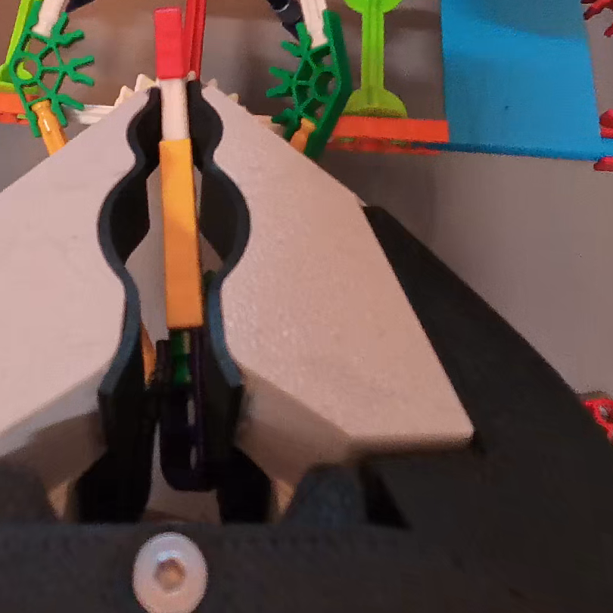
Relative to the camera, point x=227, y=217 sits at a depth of 9.7 cm.
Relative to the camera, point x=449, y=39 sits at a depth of 17.2 cm.
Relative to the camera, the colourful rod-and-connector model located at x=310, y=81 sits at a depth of 15.4 cm.
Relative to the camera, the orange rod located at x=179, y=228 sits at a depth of 11.6 cm.
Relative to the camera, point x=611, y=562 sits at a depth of 6.8 cm.
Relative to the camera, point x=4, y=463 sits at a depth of 6.2 cm.
